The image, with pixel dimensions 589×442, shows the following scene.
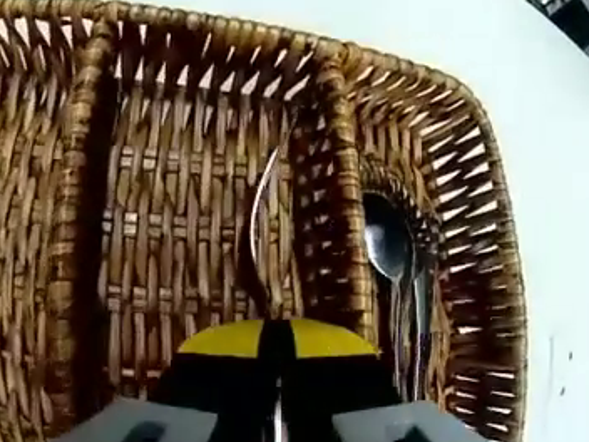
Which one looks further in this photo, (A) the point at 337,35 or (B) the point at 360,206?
(A) the point at 337,35

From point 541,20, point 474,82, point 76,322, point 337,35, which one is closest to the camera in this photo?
point 76,322

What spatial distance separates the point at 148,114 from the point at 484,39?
309 mm

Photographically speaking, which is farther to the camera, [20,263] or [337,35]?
[337,35]

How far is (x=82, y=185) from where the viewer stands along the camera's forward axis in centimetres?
8.6

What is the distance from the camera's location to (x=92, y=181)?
10.1cm

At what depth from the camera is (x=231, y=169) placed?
0.142 m

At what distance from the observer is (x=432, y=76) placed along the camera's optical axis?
135 millimetres

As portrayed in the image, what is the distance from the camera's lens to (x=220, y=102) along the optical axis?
0.471ft

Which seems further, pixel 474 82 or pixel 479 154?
pixel 474 82

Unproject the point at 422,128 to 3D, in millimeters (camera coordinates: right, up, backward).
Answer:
(70, 48, -178)

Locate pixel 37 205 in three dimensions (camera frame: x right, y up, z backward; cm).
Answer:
(-9.6, 0.2, -10.8)

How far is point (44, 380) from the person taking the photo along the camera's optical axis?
0.096m

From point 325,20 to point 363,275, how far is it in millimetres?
155

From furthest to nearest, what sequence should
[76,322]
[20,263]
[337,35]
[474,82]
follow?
[474,82] → [337,35] → [20,263] → [76,322]

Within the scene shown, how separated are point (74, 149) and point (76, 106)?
1.3 centimetres

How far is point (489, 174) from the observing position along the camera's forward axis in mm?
146

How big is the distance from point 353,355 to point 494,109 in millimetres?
237

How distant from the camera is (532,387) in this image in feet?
0.636

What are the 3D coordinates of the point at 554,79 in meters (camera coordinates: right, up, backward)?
(0.344, 0.164, -0.340)

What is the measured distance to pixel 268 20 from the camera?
16.9cm

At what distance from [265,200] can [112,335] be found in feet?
0.265

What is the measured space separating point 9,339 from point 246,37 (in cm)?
14.0
